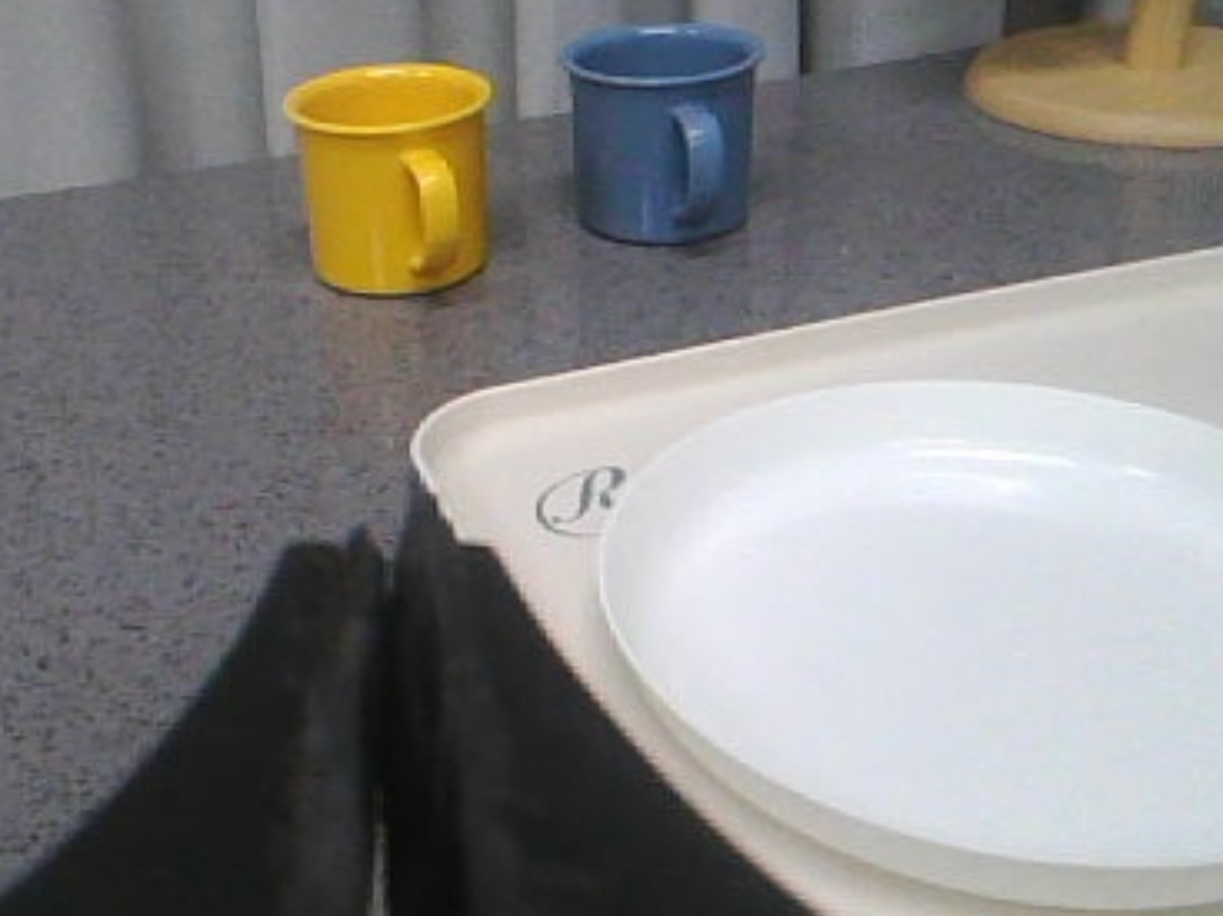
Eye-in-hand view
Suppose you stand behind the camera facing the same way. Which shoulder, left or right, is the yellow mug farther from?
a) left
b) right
b)
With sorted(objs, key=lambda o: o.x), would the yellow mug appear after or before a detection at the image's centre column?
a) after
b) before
b)
